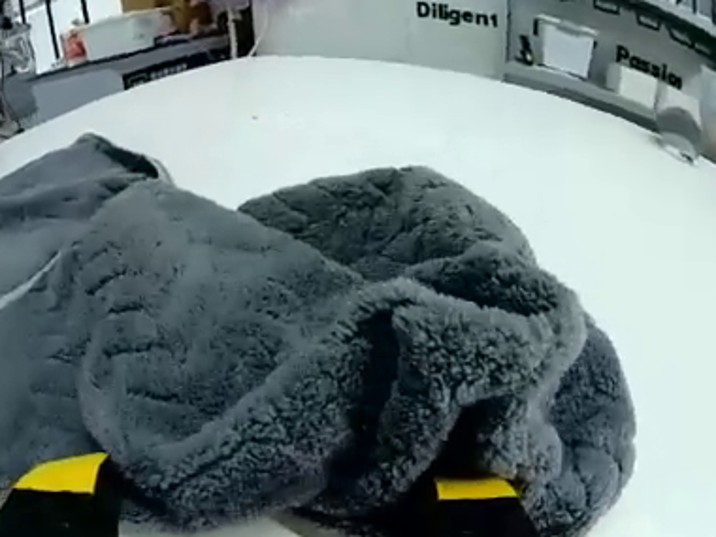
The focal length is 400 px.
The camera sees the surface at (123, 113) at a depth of 607mm.
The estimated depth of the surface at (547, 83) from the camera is 1887mm.
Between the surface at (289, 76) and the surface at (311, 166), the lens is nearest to the surface at (311, 166).
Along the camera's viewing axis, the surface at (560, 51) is 1845mm out.
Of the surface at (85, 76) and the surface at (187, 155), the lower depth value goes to the surface at (187, 155).
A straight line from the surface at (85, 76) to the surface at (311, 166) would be 2208mm long.
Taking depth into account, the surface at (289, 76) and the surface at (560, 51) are 1921mm apart.
